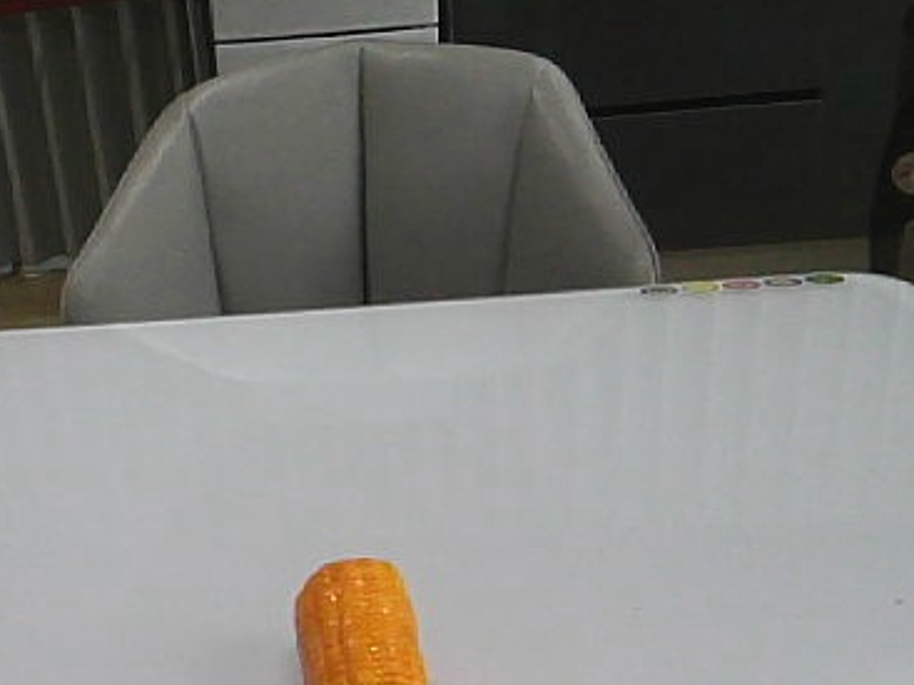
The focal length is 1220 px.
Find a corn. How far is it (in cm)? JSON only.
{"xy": [359, 646], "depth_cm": 41.0}
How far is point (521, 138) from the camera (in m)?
0.994
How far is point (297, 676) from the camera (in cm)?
47.0
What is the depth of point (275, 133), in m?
1.026
